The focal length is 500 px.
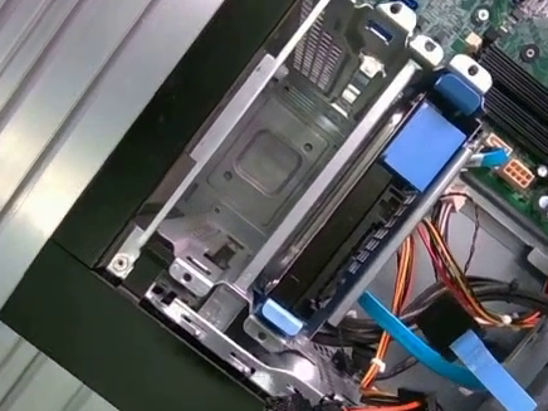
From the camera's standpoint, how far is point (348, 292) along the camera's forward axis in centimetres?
19.8

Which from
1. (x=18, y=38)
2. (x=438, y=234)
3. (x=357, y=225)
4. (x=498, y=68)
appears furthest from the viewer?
(x=18, y=38)

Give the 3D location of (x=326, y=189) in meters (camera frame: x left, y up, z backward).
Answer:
(-0.020, 0.006, -0.192)

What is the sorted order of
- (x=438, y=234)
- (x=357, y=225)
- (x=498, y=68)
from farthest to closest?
1. (x=498, y=68)
2. (x=438, y=234)
3. (x=357, y=225)

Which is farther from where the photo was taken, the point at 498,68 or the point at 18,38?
the point at 18,38

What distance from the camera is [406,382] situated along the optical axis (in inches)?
13.41

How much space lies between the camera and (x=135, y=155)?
0.170 m

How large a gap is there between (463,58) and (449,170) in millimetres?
41

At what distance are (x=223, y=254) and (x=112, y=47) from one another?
18.1cm

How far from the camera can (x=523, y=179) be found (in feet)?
1.035

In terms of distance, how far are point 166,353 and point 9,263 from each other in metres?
0.229

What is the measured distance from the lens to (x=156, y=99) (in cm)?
16.9

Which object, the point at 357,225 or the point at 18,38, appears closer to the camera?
the point at 357,225

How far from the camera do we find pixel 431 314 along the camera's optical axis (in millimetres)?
146

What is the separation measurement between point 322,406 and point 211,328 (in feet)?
0.163

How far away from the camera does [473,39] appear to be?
1.009 feet

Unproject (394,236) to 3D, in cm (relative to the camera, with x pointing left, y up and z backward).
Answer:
(-4.7, -1.3, -19.6)

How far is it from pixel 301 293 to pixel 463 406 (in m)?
0.221

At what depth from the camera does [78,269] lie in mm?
171

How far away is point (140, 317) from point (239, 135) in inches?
7.50

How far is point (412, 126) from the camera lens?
0.613 feet

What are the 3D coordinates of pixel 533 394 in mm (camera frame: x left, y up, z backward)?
(-153, -111, -285)

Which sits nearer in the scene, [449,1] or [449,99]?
[449,99]
